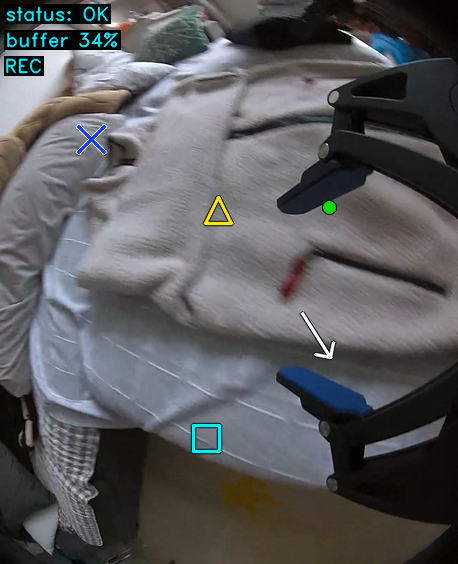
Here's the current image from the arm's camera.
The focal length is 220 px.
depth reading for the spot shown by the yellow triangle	26.6 cm
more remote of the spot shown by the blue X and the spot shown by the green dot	The spot shown by the blue X
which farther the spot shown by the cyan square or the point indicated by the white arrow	The spot shown by the cyan square
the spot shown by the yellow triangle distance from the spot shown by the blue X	49.2 cm
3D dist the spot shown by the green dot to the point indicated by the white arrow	15.6 cm
